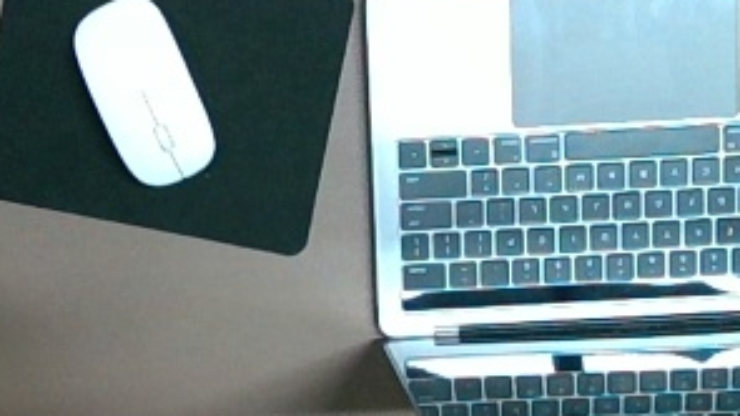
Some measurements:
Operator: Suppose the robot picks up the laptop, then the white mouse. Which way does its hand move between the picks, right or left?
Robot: left
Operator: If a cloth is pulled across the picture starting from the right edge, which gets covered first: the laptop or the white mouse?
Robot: the laptop
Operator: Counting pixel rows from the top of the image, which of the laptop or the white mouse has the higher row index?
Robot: the laptop
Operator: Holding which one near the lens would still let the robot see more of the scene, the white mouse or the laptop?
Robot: the white mouse
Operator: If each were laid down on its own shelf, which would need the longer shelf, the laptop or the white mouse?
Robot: the laptop
